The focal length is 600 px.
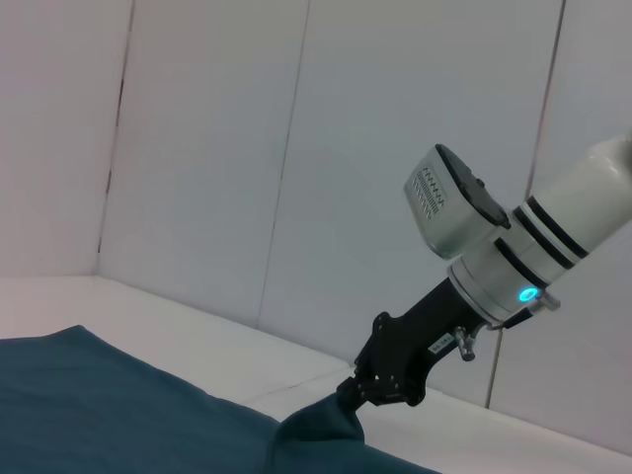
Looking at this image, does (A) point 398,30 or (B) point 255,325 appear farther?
(B) point 255,325

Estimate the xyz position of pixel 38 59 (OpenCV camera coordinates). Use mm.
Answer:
(-449, -300, 1005)

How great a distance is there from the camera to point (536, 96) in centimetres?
78.3

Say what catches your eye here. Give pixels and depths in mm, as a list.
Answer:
- light panelled wall (197, 147): 1071 mm
- shirt (99, 405): 576 mm

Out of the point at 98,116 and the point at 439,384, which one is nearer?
the point at 439,384

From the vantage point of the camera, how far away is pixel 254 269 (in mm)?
1009

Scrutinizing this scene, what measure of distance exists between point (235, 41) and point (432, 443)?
2.382 ft

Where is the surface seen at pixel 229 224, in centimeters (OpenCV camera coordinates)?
(-13.8, -2.9, 103.6)

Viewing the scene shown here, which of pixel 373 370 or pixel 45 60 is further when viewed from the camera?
pixel 45 60

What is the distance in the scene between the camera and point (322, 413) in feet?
1.774

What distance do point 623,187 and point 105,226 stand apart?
38.59 inches

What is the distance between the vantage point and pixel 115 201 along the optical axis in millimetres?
1166

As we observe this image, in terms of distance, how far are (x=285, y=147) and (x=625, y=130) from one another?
488mm

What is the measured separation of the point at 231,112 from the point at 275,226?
0.218 m

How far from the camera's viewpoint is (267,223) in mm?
997

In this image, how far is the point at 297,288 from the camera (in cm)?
96.5

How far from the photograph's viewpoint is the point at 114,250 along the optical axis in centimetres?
116.9

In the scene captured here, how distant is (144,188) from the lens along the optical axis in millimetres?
1131
